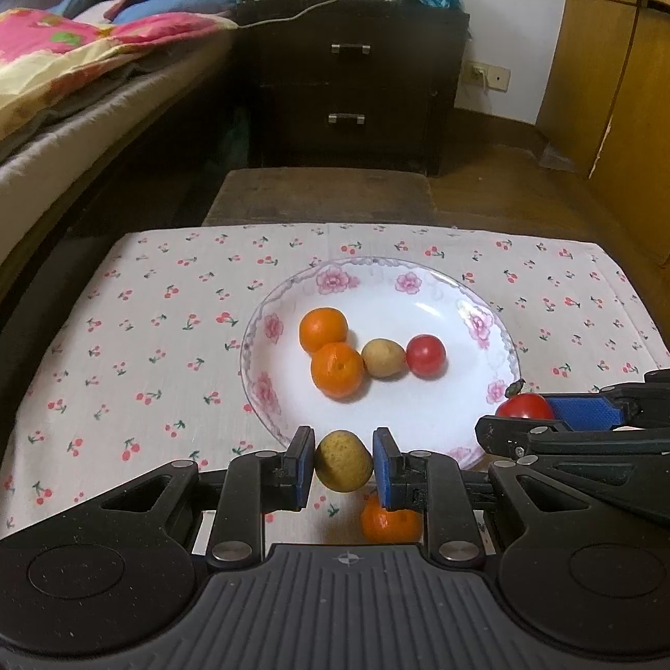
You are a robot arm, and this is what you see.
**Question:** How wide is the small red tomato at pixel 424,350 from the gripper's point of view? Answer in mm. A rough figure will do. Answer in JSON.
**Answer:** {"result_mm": 27}

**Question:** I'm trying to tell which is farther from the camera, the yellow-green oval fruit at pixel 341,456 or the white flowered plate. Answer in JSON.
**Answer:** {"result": "white flowered plate"}

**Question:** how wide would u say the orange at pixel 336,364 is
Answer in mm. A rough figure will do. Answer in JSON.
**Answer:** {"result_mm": 35}

